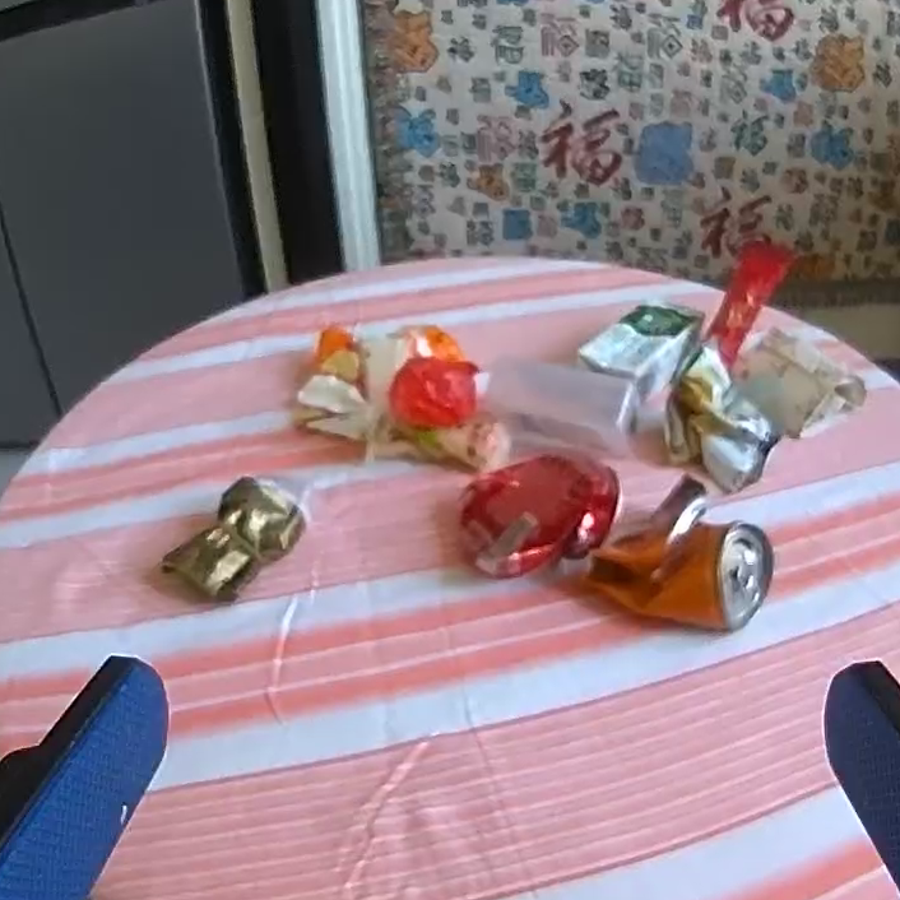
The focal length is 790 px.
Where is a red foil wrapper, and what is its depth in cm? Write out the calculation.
Pixel: (537, 506)
Edges: (461, 535), (618, 488)
Span in the image = √((618 - 461)² + (535 - 488)²) = 164 px
Actual span ≈ 8.9 cm
Depth = focal length × actual span / span in the image = 790 × 8.9 / 164 = 42.9 cm
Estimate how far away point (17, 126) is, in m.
1.015
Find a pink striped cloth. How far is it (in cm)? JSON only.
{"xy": [499, 746], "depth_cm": 33.0}
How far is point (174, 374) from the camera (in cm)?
61.2
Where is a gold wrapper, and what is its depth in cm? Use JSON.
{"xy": [233, 541], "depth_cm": 41.2}
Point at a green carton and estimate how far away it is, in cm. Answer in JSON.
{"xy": [639, 344], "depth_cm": 55.2}
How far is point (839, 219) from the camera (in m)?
1.136
